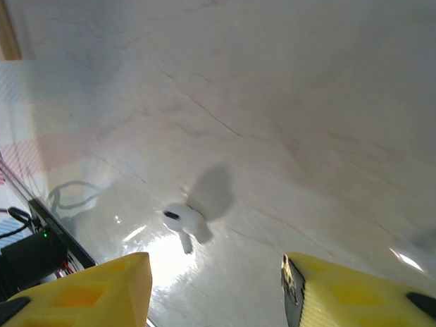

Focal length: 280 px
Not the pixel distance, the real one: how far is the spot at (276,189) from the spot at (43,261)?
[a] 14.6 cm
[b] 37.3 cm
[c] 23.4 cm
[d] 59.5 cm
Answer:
b
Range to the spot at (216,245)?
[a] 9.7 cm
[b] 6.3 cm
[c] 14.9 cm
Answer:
c
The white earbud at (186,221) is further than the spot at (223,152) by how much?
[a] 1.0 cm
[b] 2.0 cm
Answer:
b
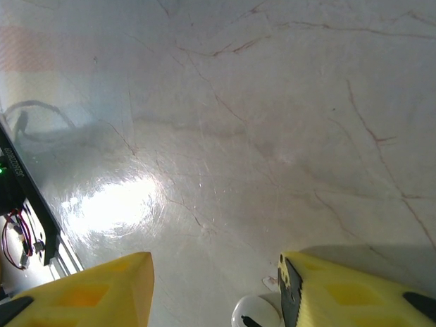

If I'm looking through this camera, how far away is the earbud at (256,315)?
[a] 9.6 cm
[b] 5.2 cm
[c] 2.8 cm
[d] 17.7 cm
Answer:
a
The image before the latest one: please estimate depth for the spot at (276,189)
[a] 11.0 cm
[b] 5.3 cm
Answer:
a
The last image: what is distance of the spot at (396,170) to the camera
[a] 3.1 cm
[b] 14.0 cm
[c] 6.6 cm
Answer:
c
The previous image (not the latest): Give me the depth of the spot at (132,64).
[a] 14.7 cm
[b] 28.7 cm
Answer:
a
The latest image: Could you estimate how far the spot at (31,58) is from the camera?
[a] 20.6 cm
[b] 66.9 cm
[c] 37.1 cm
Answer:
a
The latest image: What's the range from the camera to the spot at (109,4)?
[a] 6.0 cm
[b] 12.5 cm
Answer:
b
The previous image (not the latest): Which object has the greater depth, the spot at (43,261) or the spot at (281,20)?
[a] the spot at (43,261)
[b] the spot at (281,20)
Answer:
a
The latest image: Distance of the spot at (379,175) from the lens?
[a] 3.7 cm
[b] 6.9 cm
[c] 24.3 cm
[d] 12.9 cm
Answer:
b
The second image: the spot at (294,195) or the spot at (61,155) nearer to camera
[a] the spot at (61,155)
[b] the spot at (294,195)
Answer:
b
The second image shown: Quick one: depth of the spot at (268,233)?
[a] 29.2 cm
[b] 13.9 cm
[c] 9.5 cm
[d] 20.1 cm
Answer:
c
